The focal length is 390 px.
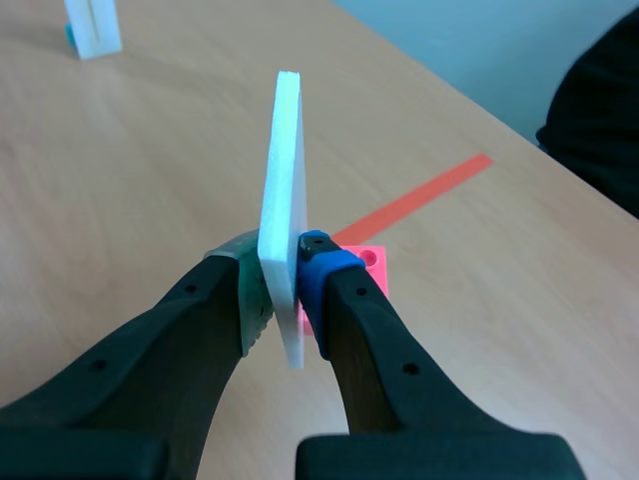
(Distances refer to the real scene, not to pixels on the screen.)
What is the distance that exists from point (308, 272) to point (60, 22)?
0.512m

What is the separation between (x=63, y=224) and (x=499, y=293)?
35.4 cm

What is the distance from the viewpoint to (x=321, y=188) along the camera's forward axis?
37.0 centimetres

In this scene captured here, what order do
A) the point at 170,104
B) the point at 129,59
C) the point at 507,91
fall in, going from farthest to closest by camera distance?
the point at 507,91 → the point at 129,59 → the point at 170,104

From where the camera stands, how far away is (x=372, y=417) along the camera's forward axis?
0.071 m

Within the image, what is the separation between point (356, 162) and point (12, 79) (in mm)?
339

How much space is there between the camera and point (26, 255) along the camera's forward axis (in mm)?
264

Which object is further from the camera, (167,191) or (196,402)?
(167,191)

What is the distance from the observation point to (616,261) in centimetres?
39.9

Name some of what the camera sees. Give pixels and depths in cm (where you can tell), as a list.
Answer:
- card (285, 210): 9.6 cm
- pink-red brick (371, 269)

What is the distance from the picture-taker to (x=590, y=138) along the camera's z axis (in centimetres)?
61.0

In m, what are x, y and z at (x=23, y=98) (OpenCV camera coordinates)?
(-0.277, -0.128, 0.352)

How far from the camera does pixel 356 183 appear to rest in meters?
0.387

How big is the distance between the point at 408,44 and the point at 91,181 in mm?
698

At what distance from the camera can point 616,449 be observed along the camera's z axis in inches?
10.70

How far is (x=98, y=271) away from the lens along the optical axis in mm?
269

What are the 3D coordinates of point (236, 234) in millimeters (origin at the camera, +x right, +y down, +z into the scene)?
(-72, -3, 315)

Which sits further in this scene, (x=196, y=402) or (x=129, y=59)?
(x=129, y=59)
